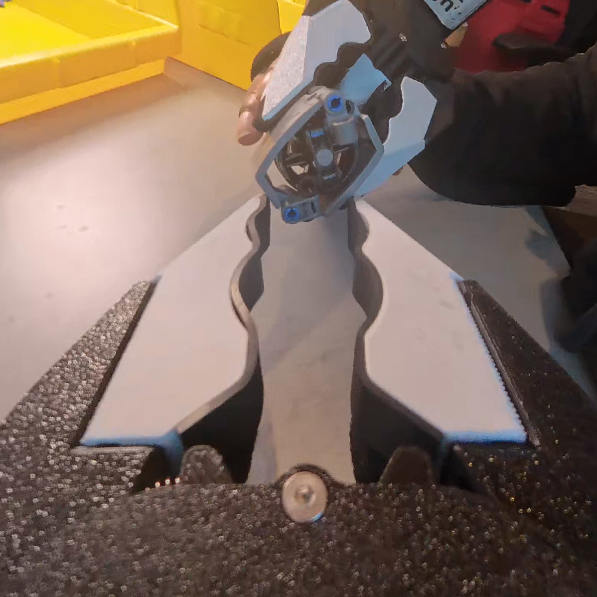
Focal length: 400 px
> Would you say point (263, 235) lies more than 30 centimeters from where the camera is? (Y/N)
N
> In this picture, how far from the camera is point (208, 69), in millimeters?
The estimated depth of point (208, 69) from the camera is 425 millimeters.
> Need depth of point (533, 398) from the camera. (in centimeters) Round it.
The depth of point (533, 398) is 7 centimeters.
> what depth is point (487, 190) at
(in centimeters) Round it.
The depth of point (487, 190) is 36 centimeters.
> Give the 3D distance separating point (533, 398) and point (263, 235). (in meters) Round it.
Point (263, 235) lies at a distance from point (533, 398) of about 0.08 meters.
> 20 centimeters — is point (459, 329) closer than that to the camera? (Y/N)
Y
